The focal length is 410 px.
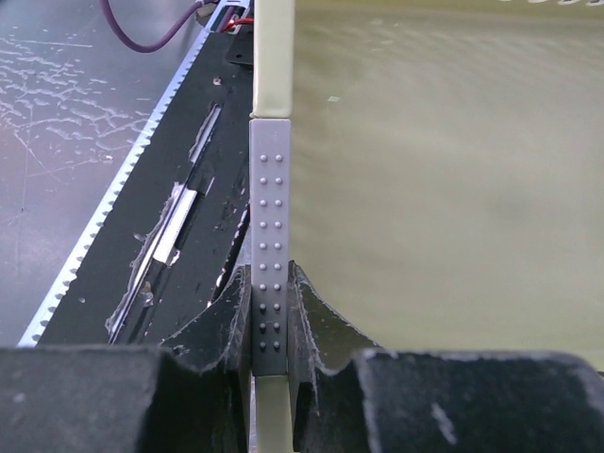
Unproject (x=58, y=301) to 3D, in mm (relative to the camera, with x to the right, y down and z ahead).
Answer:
(-185, 57, 296)

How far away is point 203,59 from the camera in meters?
0.430

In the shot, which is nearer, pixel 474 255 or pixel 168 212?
pixel 474 255

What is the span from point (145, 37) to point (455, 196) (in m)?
0.404

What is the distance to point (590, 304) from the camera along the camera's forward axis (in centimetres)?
24.7

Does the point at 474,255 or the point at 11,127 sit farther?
the point at 11,127

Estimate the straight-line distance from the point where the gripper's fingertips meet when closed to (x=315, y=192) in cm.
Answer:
5.5

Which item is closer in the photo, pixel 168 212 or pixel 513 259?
pixel 513 259

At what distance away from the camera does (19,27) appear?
0.470 meters

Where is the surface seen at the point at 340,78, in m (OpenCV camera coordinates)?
(0.017, -0.066, 0.184)

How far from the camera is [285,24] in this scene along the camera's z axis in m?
0.106

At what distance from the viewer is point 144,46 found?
44.4cm

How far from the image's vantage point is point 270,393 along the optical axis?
119 millimetres

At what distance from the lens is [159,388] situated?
0.036 meters

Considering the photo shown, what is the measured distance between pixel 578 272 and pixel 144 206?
308 millimetres

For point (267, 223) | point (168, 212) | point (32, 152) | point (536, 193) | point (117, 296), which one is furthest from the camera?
point (32, 152)

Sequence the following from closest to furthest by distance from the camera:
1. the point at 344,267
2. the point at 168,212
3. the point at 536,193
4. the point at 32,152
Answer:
the point at 344,267
the point at 536,193
the point at 168,212
the point at 32,152

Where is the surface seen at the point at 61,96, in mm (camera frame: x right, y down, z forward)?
(-250, -135, 407)

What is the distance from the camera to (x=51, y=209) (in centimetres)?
33.7

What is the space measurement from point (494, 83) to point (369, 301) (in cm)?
12.7

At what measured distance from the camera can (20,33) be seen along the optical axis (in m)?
0.464

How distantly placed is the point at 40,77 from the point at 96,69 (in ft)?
0.205

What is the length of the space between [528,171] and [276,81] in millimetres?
173

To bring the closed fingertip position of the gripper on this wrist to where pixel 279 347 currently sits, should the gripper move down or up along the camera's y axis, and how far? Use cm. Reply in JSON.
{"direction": "down", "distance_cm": 1.8}

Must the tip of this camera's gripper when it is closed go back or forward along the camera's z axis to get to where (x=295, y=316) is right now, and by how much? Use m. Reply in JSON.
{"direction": "back", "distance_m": 0.047}

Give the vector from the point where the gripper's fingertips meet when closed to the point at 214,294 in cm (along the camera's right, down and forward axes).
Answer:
(-5.4, 3.4, 15.0)

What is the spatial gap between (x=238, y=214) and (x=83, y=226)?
130 mm
